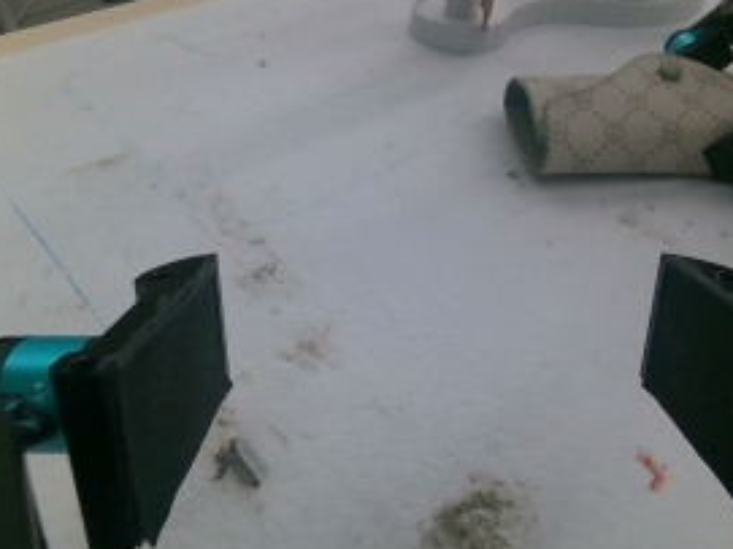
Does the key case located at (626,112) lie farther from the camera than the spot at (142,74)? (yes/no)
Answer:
No
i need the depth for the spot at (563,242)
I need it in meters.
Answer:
Approximately 0.229 m
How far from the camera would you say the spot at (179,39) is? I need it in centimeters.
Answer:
Approximately 34.3 cm
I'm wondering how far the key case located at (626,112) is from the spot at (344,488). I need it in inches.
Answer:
Approximately 7.5 in
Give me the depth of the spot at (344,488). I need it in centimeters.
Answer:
Approximately 15.6 cm
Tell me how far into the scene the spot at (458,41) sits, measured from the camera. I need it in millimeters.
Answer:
Approximately 337 mm
